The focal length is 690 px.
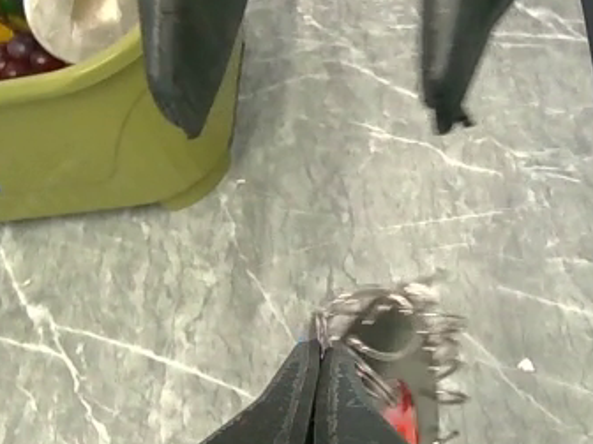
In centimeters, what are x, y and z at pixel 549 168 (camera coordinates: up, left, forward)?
(3.9, -18.4, 49.3)

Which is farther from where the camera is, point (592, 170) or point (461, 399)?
point (592, 170)

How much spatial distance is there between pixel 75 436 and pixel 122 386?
0.045 meters

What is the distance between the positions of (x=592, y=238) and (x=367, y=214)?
15.8cm

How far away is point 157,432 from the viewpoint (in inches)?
17.97

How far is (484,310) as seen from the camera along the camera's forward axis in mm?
444

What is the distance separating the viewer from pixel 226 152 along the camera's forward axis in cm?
55.9

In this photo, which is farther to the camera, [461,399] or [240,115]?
[240,115]

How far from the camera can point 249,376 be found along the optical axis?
46.2cm

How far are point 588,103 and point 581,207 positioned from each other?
0.317 feet

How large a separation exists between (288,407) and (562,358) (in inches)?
13.97

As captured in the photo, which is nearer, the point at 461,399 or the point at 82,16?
the point at 461,399

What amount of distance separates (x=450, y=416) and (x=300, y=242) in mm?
172

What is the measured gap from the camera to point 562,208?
471mm

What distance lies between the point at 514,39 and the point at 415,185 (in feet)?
0.538

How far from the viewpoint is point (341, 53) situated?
61.3cm

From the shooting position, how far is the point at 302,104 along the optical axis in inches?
23.26

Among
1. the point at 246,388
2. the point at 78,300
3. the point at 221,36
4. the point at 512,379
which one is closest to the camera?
the point at 221,36

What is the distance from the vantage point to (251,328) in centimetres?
48.2

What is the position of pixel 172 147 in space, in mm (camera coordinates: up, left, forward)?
(51, 85, 495)

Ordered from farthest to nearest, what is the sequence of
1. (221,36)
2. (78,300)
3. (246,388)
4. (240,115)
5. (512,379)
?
(240,115) > (78,300) > (246,388) > (512,379) > (221,36)

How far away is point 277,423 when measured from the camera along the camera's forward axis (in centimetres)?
9.7

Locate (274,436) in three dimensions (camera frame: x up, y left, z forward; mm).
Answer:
(-29, 3, 93)
